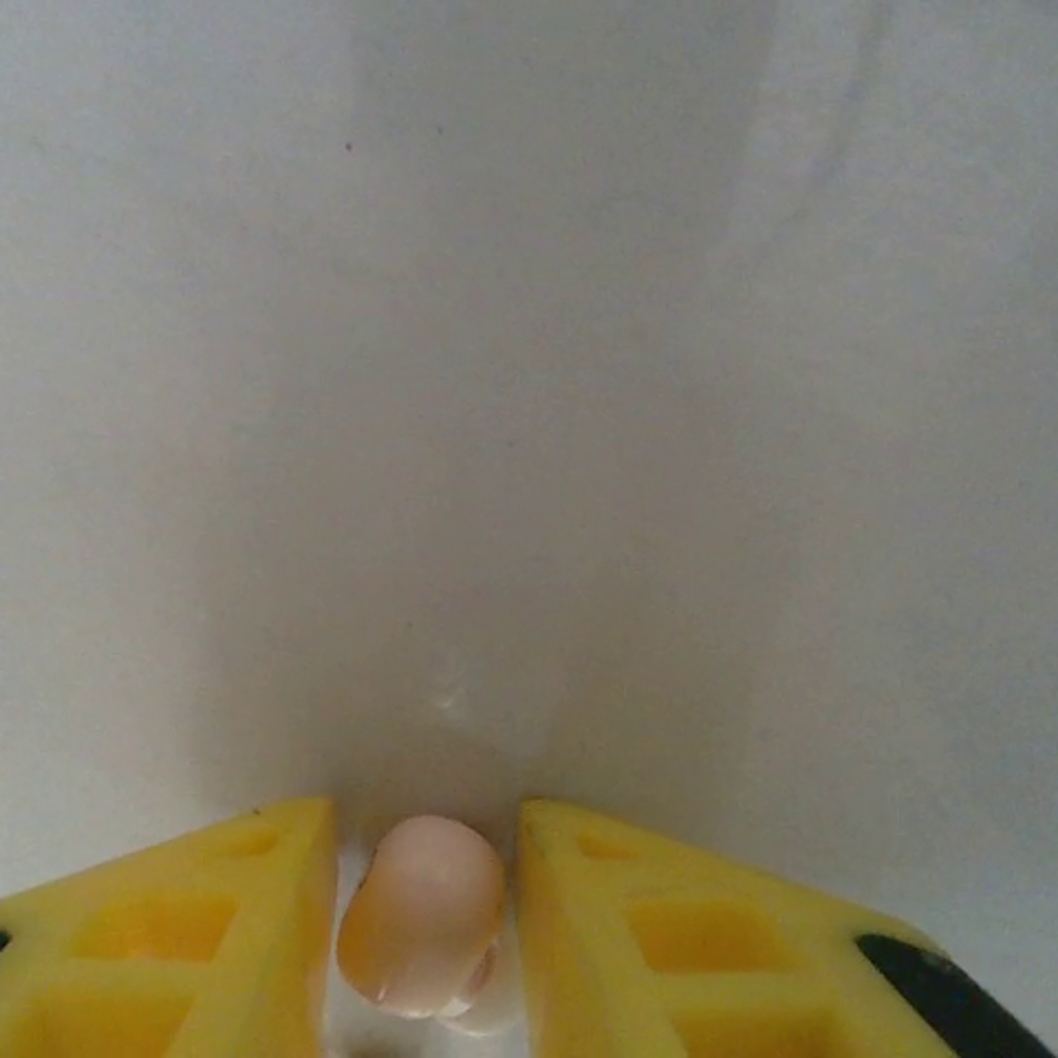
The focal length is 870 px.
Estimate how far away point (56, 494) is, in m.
0.078
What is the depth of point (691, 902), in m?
0.070
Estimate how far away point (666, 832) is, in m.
0.088
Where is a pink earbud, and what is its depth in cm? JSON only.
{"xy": [424, 907], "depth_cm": 8.2}
